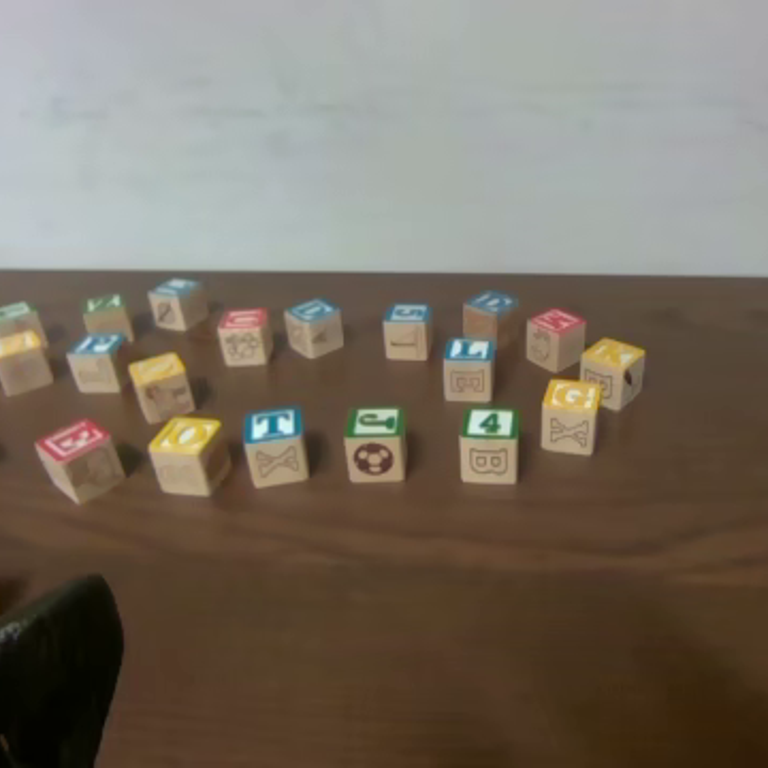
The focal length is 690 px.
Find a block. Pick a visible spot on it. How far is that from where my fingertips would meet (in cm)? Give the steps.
Where the fingertips would meet: pixel (454, 635), depth ≈ 9.5 cm
Block: pixel (75, 451), depth ≈ 35.7 cm
Ahead = object depth - fingertip depth = 35.7 - 9.5 = 26.2 cm
Right of the fingertips ≈ -19.7 cm
Down from the fingertips ≈ 0.2 cm
Distance = √(ahead² + right² + down²) = √(26.2² + (-19.7)² + 0.2²) = 32.8 cm
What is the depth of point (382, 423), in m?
0.37
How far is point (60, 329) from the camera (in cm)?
54.7
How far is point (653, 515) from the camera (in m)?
0.35
